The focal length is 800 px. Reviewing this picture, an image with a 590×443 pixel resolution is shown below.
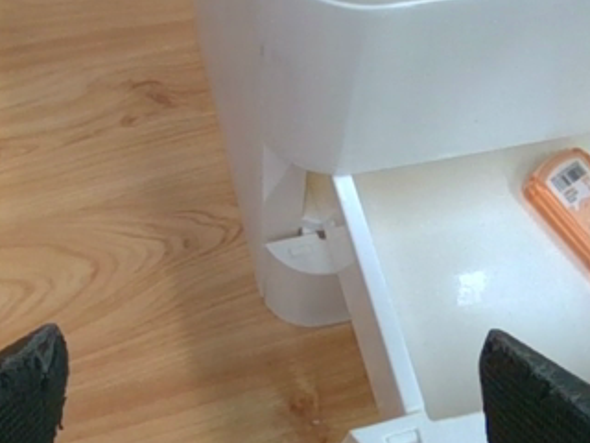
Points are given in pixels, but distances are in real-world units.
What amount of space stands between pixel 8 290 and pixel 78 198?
5.5 centimetres

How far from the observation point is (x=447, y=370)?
27.5cm

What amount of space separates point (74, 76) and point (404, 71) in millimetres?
269

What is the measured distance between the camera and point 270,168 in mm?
232

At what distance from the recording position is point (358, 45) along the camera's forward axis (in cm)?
17.9

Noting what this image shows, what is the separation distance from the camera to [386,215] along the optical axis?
0.29 m

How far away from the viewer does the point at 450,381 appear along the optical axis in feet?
0.90

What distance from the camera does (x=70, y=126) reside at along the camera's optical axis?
40.2cm

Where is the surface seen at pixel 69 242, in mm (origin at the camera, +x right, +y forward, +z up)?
(-108, 378, -10)

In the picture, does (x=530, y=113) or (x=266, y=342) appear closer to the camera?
(x=530, y=113)

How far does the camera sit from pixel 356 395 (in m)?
0.35

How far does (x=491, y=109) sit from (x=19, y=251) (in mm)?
250

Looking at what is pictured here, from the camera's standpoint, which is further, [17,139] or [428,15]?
[17,139]

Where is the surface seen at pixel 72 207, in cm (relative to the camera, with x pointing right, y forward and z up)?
(-10.8, 38.5, 0.6)

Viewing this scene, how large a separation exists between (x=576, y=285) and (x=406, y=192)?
0.07 meters

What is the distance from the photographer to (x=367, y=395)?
1.164 ft

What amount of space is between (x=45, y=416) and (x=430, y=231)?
18.3cm

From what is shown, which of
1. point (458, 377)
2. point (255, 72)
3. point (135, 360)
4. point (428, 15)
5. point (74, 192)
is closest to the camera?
point (428, 15)

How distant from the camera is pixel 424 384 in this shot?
274mm

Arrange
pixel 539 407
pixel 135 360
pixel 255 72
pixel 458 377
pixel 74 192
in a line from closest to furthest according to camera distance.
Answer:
1. pixel 539 407
2. pixel 255 72
3. pixel 458 377
4. pixel 135 360
5. pixel 74 192

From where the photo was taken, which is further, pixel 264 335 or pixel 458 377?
pixel 264 335

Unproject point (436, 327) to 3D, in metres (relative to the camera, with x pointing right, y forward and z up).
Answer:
(0.049, 0.280, -0.038)

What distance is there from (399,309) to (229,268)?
0.12 metres
